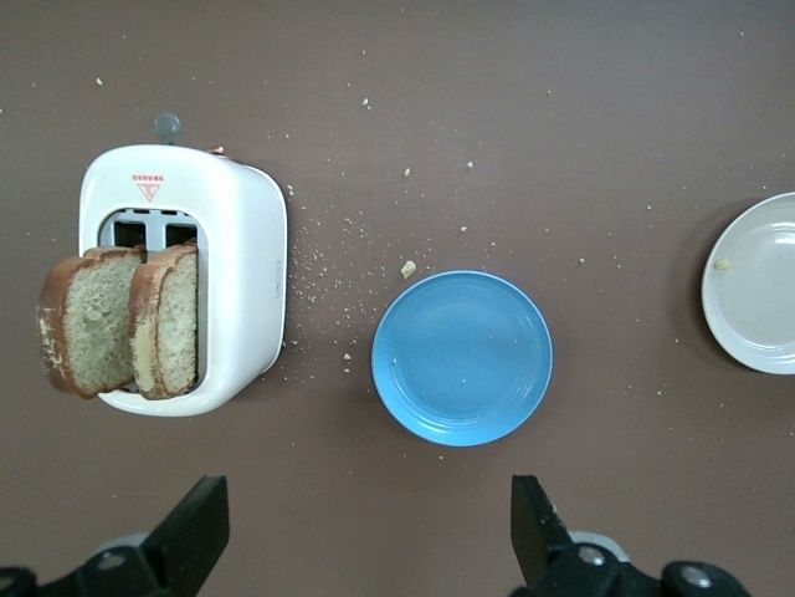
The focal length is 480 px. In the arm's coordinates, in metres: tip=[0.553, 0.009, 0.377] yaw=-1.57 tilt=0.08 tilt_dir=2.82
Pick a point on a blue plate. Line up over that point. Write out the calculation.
Blue plate: pixel (462, 347)
Spot straight below the gripper: (400, 306)
Gap right in the image ≈ 0.068 m
Gap up in the image ≈ -0.049 m
Image right, in the arm's axes = (cos(yaw), sin(yaw)) = (cos(-1.57), sin(-1.57)) = (0.001, -1.000)
Image up, in the arm's axes = (-sin(yaw), cos(yaw)) = (1.000, 0.001)
Move = gap right · image right + gap up · image up = 0.068 · (0.001, -1.000) + (-0.049) · (1.000, 0.001) = (-0.049, -0.068) m
Target = tip + move = (0.553, 0.009) + (-0.049, -0.068) = (0.504, -0.059) m
Length of the move = √((-0.049)² + (-0.068)²) = 0.084 m
Lined up to begin with (within 0.02 m)? 0.084 ≥ 0.02, so no
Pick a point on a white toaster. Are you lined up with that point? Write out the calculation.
White toaster: pixel (153, 195)
Spot straight below the gripper: (400, 306)
Gap right in the image ≈ -0.185 m
Gap up in the image ≈ 0.114 m
Image right, in the arm's axes = (cos(yaw), sin(yaw)) = (cos(-1.57), sin(-1.57)) = (0.001, -1.000)
Image up, in the arm's axes = (-sin(yaw), cos(yaw)) = (1.000, 0.001)
Move = gap right · image right + gap up · image up = -0.185 · (0.001, -1.000) + 0.114 · (1.000, 0.001) = (0.114, 0.185) m
Target = tip + move = (0.553, 0.009) + (0.114, 0.185) = (0.667, 0.194) m
Length of the move = √(0.114² + 0.185²) = 0.217 m
Lined up (within 0.02 m)? 0.217 ≥ 0.02, so no
